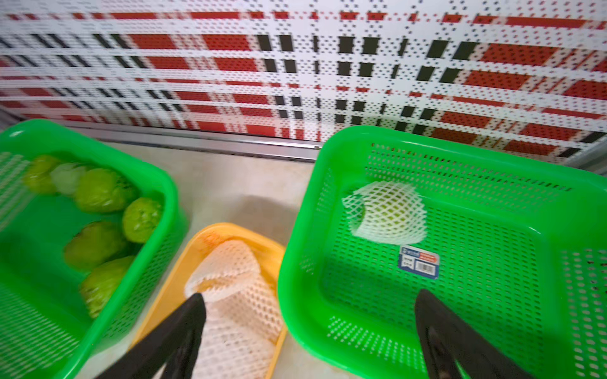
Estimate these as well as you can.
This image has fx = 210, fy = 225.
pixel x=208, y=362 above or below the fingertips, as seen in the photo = below
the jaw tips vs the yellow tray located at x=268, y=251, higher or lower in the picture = lower
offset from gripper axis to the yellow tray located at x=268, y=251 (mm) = 52 left, then 116 down
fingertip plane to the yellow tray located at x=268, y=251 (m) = 0.160
